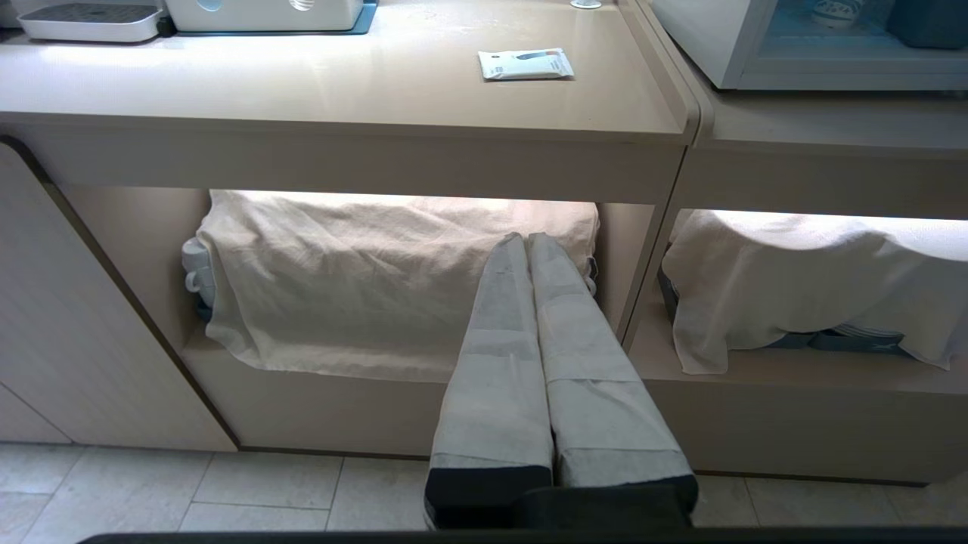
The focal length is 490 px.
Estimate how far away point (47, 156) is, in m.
0.63
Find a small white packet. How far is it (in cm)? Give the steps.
Position in the image: (542, 63)
Endpoints: (481, 66), (568, 62)
Size in pixels = sqrt((568 - 481)^2 + (66 - 62)^2) = 87 px
Real size: about 12.1 cm
Distance from the camera = focal length * real size / size in pixels = 490 * 12.1 / 87 = 68.1 cm
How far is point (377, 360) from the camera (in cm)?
93.4
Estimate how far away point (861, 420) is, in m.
0.97
